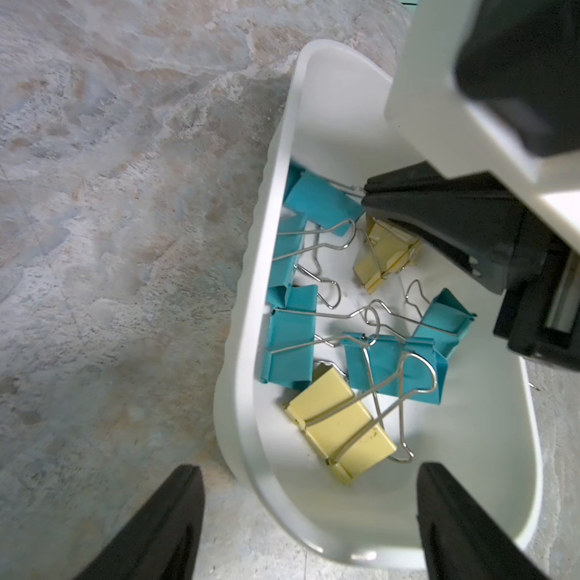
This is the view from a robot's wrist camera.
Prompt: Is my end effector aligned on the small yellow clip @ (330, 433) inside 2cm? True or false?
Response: False

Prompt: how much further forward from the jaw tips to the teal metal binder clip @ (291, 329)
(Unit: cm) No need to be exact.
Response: About 8cm

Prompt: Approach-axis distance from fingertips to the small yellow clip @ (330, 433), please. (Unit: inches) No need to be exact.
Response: About 2in

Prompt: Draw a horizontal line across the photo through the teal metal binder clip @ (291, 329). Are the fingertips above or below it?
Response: Below

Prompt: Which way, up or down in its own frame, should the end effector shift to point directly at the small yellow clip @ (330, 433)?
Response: Down

